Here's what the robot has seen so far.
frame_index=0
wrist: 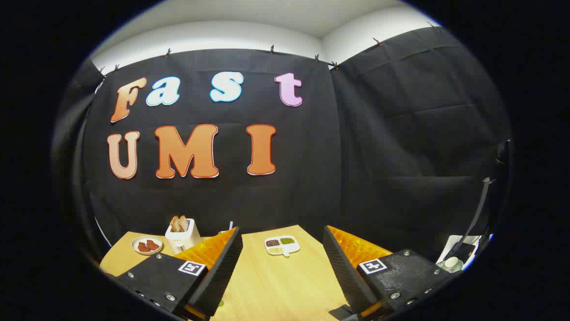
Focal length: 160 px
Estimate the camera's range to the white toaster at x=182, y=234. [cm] Close to 45.6 cm.
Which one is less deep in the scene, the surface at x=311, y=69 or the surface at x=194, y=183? The surface at x=194, y=183 is closer to the camera.
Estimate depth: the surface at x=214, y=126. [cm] Depth: 75.5 cm.
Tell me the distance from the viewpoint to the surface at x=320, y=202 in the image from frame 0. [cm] The camera is 97.8 cm from the surface at x=320, y=202 in the image from frame 0.
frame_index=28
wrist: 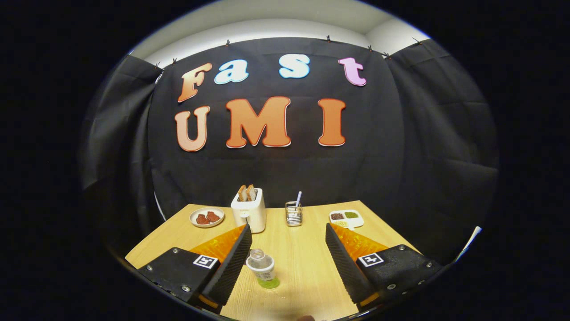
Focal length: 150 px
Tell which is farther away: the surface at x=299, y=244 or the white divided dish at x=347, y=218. Farther: the white divided dish at x=347, y=218
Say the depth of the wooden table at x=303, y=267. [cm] 33.9 cm or so.
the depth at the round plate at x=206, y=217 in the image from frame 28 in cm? 61.9 cm, roughly.
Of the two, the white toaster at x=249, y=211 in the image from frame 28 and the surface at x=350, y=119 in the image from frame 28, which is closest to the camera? the white toaster at x=249, y=211 in the image from frame 28
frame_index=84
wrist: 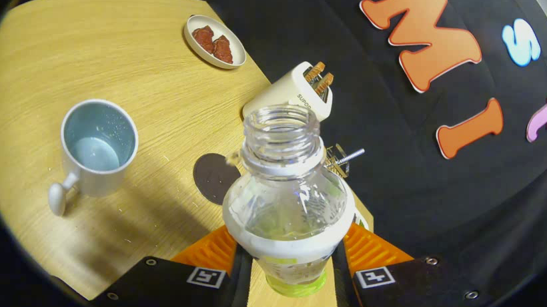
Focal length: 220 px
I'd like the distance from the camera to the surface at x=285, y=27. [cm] 57.7 cm or so.
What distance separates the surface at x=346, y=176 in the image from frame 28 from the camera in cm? I'd estimate 78.7 cm.
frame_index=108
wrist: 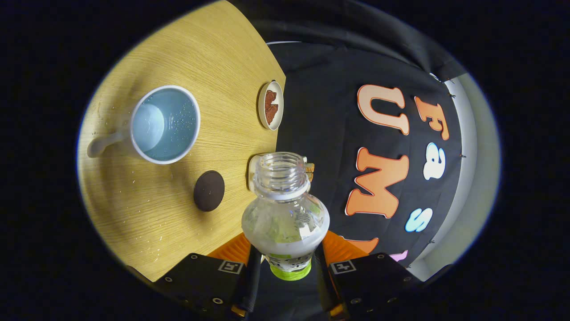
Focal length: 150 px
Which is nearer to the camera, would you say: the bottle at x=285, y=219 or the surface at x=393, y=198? Closer: the bottle at x=285, y=219
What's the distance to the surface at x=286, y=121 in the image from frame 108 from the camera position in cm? Roughly 69.5 cm.
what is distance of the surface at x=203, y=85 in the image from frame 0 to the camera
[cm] The depth is 74.4 cm.
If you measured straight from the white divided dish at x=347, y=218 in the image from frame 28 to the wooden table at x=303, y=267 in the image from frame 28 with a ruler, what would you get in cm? roughly 35.3 cm
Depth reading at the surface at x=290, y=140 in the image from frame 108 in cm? Roughly 69.0 cm.
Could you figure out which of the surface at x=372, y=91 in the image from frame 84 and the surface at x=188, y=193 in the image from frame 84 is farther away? Farther: the surface at x=372, y=91 in the image from frame 84
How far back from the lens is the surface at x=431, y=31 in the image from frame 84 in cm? The surface at x=431, y=31 in the image from frame 84 sits about 41.0 cm away.
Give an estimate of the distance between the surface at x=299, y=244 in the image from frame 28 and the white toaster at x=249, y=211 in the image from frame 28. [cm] Close to 23.4 cm.
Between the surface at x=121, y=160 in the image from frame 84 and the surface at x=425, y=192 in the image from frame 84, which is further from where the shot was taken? The surface at x=425, y=192 in the image from frame 84, by depth.
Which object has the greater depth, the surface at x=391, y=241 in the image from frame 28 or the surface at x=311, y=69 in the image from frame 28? The surface at x=311, y=69 in the image from frame 28, I'd say.
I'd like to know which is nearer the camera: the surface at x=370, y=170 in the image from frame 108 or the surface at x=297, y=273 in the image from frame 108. The surface at x=297, y=273 in the image from frame 108 is nearer the lens.
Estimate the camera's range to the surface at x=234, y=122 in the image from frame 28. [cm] Maybe 72.8 cm.
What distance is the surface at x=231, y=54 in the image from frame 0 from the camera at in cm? Approximately 80.2 cm.
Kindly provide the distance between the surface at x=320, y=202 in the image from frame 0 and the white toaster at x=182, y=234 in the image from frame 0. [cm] I'd say 80.9 cm.
